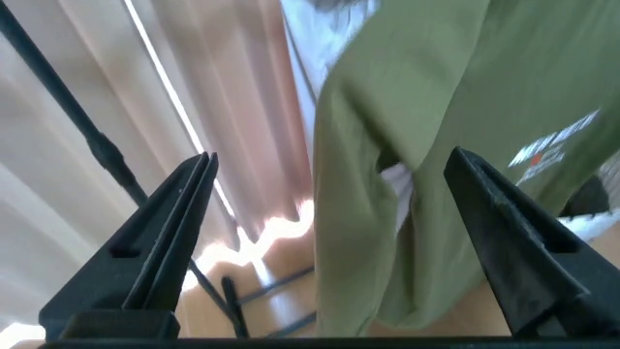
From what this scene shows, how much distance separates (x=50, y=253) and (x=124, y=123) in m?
0.475

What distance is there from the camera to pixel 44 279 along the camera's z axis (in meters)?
0.914

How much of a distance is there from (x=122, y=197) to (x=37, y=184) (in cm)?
18.1

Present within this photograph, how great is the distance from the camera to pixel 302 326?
982 millimetres

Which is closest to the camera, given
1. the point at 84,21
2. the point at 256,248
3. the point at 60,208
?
the point at 84,21

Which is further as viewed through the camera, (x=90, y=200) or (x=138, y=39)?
(x=90, y=200)

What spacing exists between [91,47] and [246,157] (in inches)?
17.32

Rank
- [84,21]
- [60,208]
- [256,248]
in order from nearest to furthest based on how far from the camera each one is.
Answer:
1. [84,21]
2. [60,208]
3. [256,248]

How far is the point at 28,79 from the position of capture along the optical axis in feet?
1.957

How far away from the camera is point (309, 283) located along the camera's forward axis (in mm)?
1071

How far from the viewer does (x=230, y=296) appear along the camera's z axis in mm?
1035

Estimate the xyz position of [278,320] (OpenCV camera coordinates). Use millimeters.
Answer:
(-92, 478, 997)

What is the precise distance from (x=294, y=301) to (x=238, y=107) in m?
0.650

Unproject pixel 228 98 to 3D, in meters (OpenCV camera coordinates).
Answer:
(-0.197, -0.181, 0.783)

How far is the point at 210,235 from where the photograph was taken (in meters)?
1.053

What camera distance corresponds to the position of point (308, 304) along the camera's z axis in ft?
3.349

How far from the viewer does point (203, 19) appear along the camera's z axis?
65.0cm

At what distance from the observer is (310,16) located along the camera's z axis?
1.867 feet

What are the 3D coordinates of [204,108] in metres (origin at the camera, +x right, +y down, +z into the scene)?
(-0.249, -0.154, 0.767)

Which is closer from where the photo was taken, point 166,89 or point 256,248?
point 166,89

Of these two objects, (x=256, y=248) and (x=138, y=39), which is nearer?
(x=138, y=39)

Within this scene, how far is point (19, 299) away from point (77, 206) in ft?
1.299

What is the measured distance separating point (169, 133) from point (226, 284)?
22.29 inches
